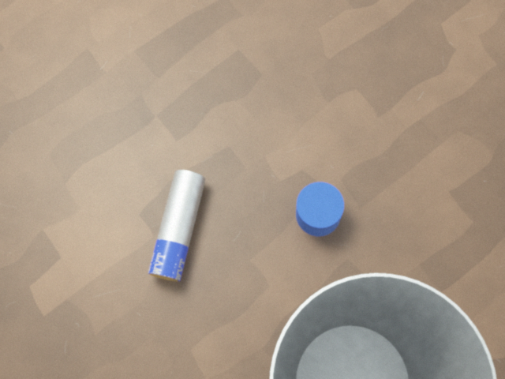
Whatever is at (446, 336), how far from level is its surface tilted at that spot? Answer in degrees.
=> 87
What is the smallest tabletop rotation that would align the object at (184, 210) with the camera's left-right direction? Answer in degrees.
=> 77
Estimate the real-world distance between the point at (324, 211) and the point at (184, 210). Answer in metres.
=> 0.089
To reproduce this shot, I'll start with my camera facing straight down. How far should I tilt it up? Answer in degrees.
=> 17
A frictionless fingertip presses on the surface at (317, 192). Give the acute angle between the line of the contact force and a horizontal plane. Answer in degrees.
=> 90
